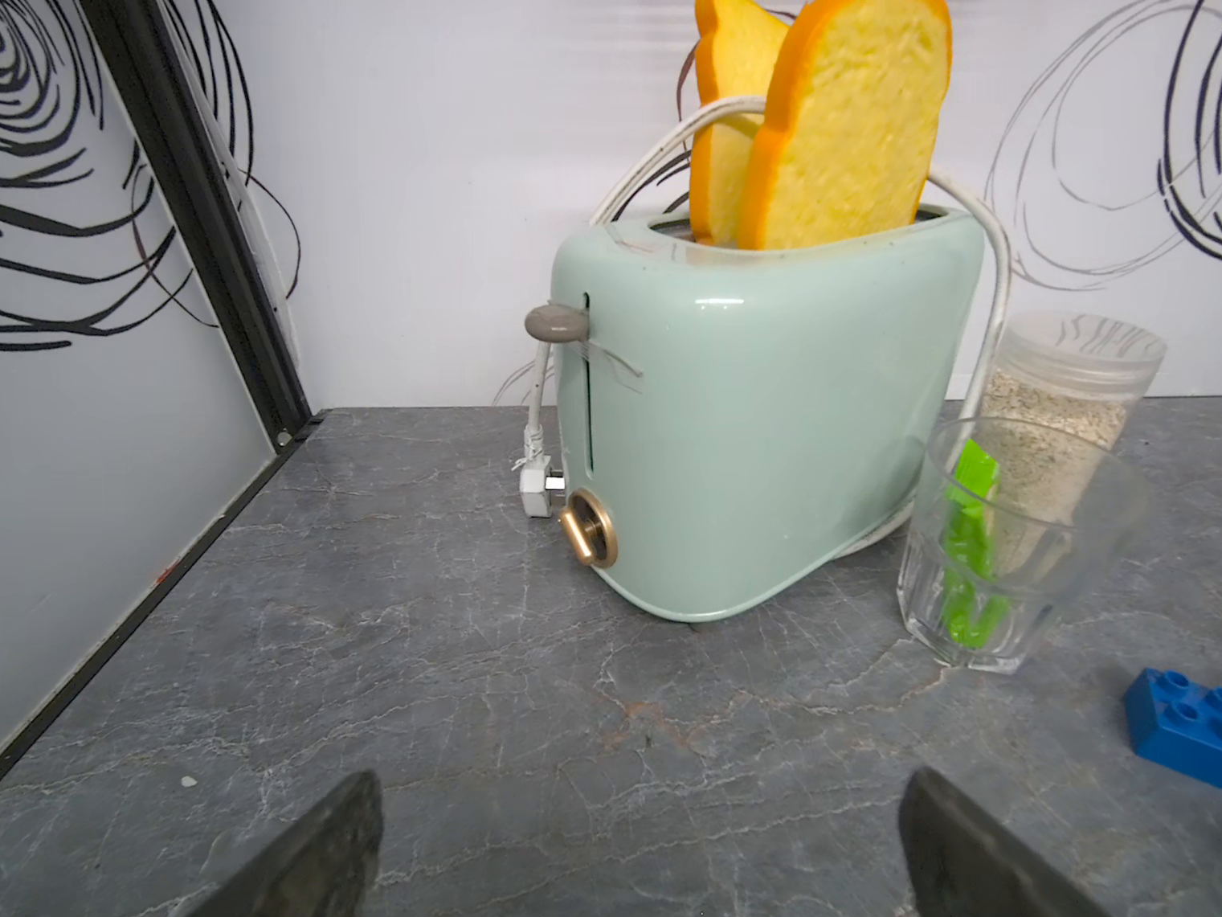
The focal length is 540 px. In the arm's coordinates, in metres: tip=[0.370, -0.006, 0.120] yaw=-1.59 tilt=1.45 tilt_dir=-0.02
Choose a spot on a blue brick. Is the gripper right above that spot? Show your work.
Blue brick: at (1191, 731)
Going straight down, the gripper lands: below the image
Error right in the image ≈ 0.221 m
Error up in the image ≈ 0.075 m
Image right, in the arm's axes = (cos(yaw), sin(yaw)) = (cos(-1.59), sin(-1.59)) = (-0.019, -1.000)
Image up, in the arm's axes = (-sin(yaw), cos(yaw)) = (1.000, -0.019)
Move = error right · image right + error up · image up = 0.221 · (-0.019, -1.000) + 0.075 · (1.000, -0.019) = (0.071, -0.222) m
Target = tip + move = (0.370, -0.006) + (0.071, -0.222) = (0.441, -0.228) m
Length of the move = √(0.071² + (-0.222)²) = 0.233 m
Lined up (within 0.02 m)? 0.233 ≥ 0.02, so no
